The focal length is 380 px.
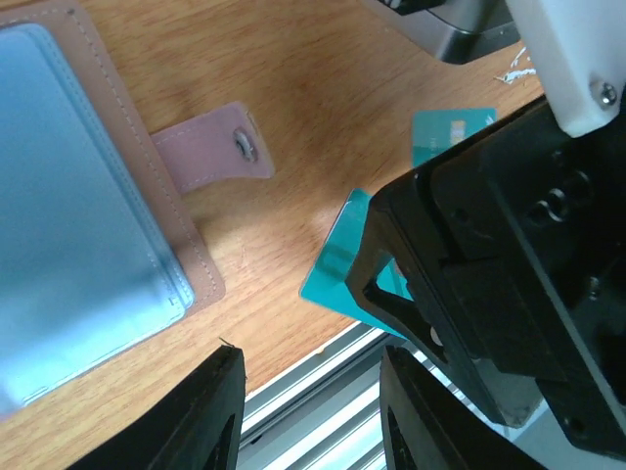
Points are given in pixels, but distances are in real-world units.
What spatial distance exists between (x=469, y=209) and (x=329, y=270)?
0.105 m

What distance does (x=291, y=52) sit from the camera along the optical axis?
0.138 meters

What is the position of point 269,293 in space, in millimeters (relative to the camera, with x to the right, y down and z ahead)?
(-17, 25, 159)

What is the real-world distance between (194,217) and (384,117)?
89 mm

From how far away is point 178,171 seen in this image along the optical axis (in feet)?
0.421

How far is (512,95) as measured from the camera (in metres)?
0.193

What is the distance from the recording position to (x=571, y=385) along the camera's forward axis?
6.8 cm

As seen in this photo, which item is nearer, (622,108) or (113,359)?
(622,108)

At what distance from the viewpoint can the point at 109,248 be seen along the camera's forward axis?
0.384 feet

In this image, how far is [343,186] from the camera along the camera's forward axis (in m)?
0.162

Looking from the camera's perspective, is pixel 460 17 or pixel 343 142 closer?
pixel 460 17

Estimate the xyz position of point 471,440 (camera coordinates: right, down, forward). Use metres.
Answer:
(0.024, 0.030, 0.055)

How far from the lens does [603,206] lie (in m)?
0.072

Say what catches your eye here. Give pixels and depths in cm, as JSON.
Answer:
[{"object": "snap strap", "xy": [210, 152], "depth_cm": 12.1}, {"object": "card holder", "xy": [78, 225], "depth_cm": 11.2}]

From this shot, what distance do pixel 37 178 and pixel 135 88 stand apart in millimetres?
39

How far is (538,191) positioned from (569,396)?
38 millimetres

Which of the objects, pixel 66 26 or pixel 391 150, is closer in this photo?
pixel 66 26

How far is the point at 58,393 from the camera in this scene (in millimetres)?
131
